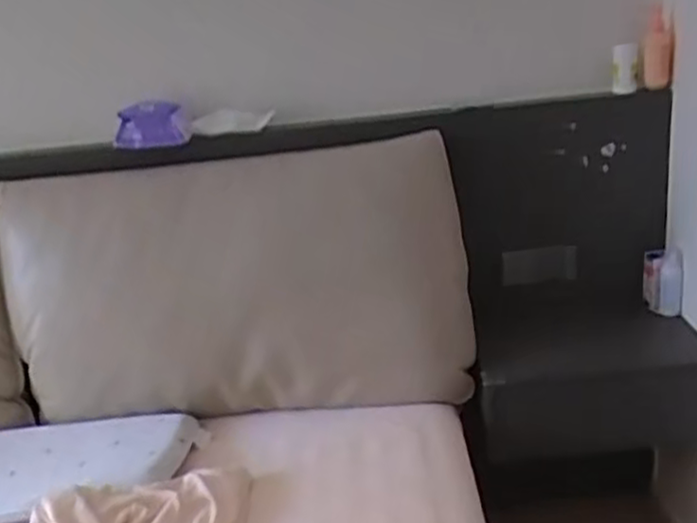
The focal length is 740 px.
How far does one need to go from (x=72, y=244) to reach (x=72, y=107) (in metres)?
0.312

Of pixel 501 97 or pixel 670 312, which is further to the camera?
pixel 670 312

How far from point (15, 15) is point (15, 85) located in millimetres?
159

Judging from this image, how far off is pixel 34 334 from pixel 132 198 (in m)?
0.362

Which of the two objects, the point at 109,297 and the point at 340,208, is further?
the point at 109,297

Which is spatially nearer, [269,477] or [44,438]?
[269,477]

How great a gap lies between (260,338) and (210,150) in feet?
1.378

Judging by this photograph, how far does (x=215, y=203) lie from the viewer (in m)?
1.418

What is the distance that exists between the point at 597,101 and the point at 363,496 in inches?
37.58

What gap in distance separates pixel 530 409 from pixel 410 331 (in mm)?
312

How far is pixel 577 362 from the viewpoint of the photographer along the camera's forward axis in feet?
5.045

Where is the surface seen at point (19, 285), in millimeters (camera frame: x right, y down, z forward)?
(-670, 49, 1540)

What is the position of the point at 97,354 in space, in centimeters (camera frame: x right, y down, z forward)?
(-52.4, 19.5, 156.7)

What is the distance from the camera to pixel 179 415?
1530mm

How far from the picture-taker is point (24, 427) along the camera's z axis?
1.605 metres

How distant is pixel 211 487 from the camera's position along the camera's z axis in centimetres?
129.1

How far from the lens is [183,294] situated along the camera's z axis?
149.4 centimetres

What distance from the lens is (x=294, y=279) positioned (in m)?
1.434

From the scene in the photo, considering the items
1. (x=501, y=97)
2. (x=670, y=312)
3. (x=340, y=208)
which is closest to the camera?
(x=340, y=208)

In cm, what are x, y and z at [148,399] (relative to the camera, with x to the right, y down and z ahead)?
(-42.9, 29.6, 160.8)

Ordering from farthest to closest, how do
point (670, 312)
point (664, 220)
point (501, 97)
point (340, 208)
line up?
point (664, 220), point (670, 312), point (501, 97), point (340, 208)

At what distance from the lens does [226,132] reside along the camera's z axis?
5.073 feet

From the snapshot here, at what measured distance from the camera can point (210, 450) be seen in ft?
4.801
